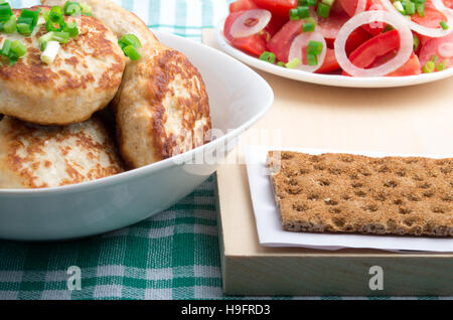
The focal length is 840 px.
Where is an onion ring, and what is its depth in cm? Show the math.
Pixel: (365, 20)
Edge pixels: (335, 51), (412, 35)
Span in the image = √((412 − 335)² + (51 − 35)²) = 79 px
Actual span ≈ 5.3 cm
Distance = focal length × actual span / span in the image = 840 × 5.3 / 79 = 56.4 cm
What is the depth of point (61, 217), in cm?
39.4
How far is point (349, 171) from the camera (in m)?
0.457
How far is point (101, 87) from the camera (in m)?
0.415
